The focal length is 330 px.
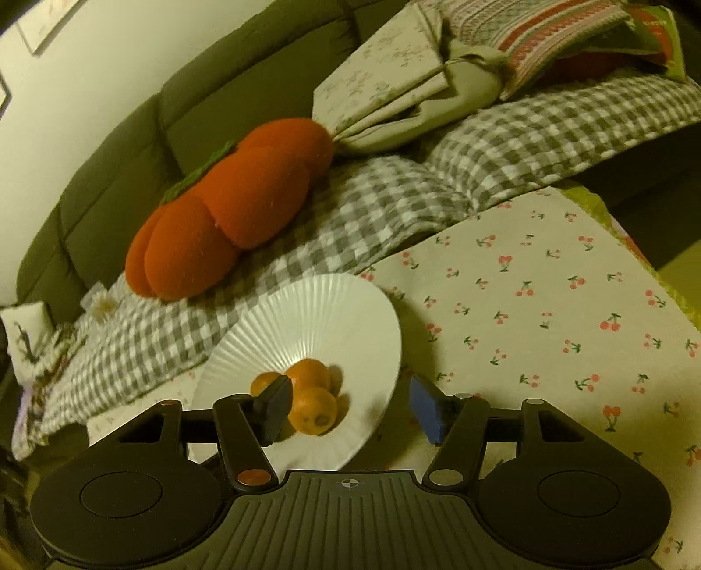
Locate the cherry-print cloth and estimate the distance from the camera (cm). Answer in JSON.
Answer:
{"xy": [548, 307], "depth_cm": 21.3}

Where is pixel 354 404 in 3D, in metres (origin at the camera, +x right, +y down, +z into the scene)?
(0.002, 0.071, 0.224)

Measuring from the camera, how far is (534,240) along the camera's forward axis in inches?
9.90

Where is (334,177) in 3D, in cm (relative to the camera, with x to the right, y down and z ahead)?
(-2.4, -18.2, 45.0)

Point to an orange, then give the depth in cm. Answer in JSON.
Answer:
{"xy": [313, 410], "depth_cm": 21.2}

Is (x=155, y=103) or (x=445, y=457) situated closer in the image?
(x=445, y=457)

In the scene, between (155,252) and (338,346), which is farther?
(155,252)

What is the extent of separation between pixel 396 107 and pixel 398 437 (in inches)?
16.51

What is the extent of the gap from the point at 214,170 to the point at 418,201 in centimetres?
25.1

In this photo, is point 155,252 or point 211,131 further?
point 211,131

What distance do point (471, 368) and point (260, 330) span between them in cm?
21.0

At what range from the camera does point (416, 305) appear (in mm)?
285

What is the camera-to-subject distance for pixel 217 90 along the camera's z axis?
662mm

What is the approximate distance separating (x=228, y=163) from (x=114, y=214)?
0.727 metres

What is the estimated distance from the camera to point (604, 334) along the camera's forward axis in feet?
0.571

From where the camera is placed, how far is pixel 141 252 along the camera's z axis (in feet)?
1.214

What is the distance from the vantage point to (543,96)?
336 millimetres

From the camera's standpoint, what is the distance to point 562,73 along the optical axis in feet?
1.078

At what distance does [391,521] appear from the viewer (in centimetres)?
4.6
